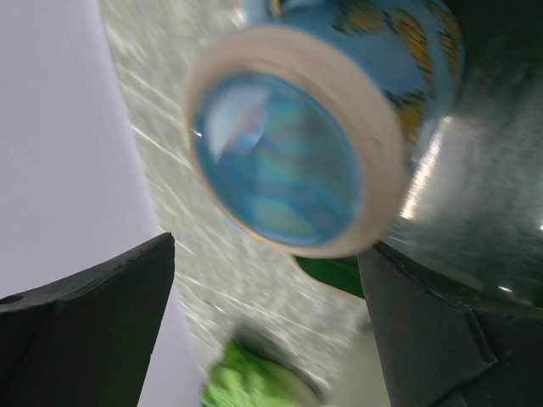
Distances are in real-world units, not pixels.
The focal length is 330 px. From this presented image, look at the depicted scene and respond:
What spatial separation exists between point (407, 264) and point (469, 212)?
0.415ft

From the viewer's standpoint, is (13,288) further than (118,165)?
No

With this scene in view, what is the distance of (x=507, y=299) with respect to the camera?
0.740 ft

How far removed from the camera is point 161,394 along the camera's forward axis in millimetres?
637

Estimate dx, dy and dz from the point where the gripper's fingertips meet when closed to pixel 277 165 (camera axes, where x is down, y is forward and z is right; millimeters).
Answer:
(-30, -42, 5)

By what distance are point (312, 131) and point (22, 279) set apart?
13.30 inches

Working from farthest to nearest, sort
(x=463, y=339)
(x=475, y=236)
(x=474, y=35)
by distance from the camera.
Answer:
(x=475, y=236) > (x=474, y=35) > (x=463, y=339)

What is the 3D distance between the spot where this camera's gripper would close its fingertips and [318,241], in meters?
0.038

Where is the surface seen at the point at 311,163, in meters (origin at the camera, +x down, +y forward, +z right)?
(-0.011, 0.099, 0.010)

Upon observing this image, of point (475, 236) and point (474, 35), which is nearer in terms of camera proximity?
point (474, 35)

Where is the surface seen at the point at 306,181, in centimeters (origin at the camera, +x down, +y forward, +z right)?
(-0.6, 10.5, 0.9)

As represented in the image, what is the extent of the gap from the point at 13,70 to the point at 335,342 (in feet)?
1.286

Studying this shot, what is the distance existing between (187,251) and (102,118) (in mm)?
196

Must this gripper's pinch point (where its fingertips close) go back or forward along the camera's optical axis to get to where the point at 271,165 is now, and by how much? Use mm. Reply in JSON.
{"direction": "back", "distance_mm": 41}

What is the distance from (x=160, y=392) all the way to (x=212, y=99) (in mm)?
688

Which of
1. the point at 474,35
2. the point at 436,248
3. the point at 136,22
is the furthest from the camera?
the point at 136,22

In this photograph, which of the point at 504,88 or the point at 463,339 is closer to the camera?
the point at 463,339

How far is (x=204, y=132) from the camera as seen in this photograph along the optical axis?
0.378 ft

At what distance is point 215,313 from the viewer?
511mm

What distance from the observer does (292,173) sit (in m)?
0.106

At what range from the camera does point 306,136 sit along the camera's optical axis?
95 mm

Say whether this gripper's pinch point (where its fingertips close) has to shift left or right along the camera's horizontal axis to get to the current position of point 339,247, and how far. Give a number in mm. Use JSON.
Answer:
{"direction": "right", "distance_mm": 27}

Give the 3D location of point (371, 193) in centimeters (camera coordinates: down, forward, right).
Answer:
(-0.2, 9.5, 2.7)

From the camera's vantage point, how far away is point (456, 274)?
236 millimetres

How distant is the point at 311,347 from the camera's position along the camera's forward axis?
0.416 m

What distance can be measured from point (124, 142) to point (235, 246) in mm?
164

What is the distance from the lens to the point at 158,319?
0.424 ft
